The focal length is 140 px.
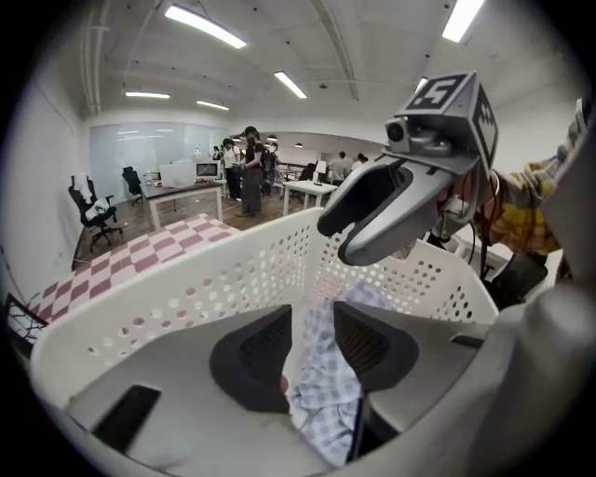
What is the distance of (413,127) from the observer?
8.6cm

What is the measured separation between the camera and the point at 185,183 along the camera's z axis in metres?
1.148

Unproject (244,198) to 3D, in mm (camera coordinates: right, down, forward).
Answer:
(-1174, -643, 2425)

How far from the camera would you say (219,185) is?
4.439ft

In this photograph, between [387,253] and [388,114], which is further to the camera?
[388,114]

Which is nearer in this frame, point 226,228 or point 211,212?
point 226,228

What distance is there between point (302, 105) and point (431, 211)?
17.673ft

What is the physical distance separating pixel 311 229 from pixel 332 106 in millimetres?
5077

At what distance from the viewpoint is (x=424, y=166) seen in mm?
85

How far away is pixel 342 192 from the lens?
0.456 ft

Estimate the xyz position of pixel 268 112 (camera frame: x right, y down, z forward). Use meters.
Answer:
(-1.358, -4.191, 3.853)

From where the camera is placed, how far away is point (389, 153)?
0.120 m

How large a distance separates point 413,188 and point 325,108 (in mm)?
5154

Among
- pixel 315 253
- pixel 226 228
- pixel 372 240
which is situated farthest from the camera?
pixel 226 228

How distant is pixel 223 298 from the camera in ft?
0.393

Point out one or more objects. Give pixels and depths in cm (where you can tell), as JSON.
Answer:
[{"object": "small lens", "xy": [398, 131], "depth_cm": 9.5}, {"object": "checked cloth", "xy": [320, 400]}]

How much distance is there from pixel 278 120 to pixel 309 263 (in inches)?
215.25

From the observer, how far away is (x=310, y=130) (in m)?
3.956
